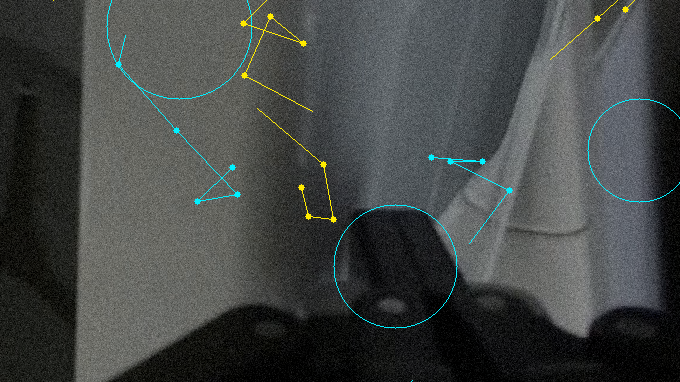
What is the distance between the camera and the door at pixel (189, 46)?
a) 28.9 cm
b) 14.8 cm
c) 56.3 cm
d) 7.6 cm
b
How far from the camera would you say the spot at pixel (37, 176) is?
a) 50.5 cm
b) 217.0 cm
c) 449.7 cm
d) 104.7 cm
a
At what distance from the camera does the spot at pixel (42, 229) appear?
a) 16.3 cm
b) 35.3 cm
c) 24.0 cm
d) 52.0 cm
d
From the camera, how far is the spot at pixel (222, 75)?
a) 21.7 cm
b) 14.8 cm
b
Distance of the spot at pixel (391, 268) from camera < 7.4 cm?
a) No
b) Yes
a
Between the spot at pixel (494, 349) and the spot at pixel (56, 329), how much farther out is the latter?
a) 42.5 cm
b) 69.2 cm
a
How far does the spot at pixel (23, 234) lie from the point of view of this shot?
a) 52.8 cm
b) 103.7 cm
a
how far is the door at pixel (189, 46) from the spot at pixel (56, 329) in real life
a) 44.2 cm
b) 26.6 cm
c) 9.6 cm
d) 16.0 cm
a
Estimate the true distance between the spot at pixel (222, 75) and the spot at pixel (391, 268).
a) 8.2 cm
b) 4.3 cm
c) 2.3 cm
b
